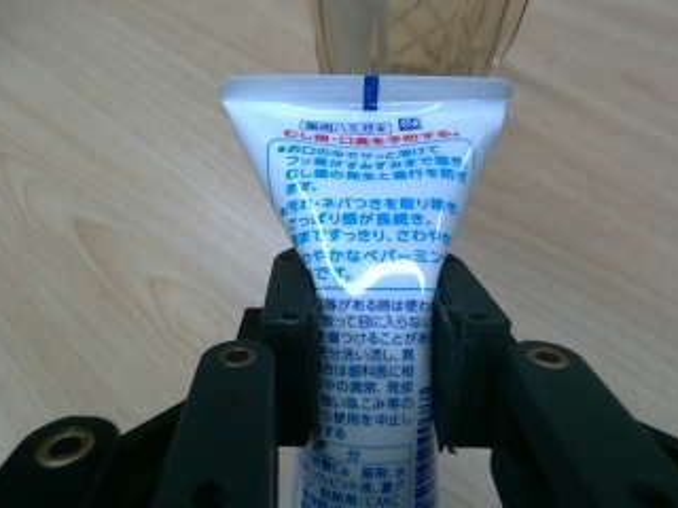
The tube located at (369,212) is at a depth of 4 inches.
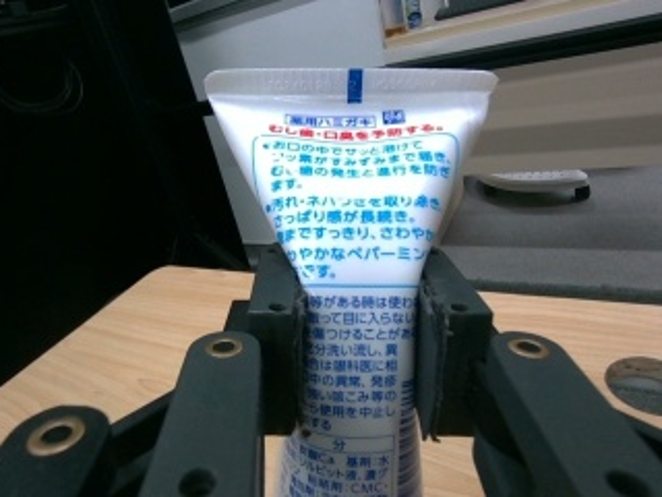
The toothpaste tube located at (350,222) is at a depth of 4 inches.
